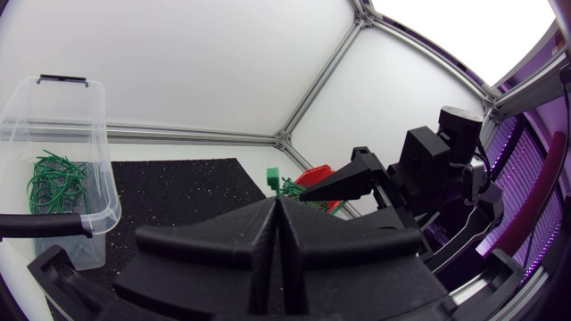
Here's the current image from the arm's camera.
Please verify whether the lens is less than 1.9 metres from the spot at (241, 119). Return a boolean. True
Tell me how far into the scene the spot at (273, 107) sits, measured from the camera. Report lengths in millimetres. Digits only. 836
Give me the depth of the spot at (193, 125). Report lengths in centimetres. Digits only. 61.7
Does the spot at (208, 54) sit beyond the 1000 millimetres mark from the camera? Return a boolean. False
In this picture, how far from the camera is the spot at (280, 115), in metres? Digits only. 0.907
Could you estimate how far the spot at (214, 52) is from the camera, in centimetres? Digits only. 49.6
